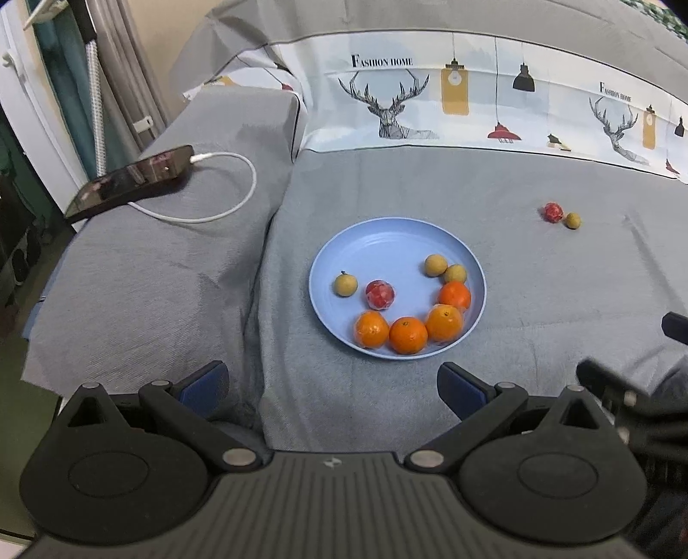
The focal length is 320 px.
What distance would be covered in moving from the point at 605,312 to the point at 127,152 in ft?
3.46

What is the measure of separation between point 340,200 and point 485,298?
267 mm

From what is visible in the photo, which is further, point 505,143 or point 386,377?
point 505,143

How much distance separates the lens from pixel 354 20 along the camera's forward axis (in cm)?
47.7

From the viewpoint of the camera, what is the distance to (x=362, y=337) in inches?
11.76

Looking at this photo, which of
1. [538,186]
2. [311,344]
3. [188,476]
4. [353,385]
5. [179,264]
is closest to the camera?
[188,476]

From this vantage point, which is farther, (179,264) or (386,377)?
(386,377)

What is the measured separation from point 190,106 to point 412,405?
1.630ft

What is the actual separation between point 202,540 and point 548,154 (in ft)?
2.42

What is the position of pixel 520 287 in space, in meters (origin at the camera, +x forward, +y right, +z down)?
(0.345, 0.228, 0.000)

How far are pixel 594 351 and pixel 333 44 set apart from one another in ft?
2.25

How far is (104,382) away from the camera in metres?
0.17

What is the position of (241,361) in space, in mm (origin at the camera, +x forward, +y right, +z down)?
(275, -85, 68)

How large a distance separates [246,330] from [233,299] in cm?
3.6

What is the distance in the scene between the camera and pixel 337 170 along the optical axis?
1.735 ft

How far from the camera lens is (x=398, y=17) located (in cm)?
46.2

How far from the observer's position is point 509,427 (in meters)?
0.08

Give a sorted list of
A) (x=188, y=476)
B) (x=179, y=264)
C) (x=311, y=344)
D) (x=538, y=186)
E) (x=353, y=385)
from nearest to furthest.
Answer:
(x=188, y=476), (x=179, y=264), (x=353, y=385), (x=311, y=344), (x=538, y=186)

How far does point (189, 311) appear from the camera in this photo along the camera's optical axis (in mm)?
233

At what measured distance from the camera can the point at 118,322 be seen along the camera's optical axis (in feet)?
0.65

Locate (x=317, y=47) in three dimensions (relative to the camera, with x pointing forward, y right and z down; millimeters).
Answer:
(517, -35, -488)

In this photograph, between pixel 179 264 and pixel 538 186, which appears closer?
pixel 179 264

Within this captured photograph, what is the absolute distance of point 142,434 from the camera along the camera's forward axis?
0.195 feet
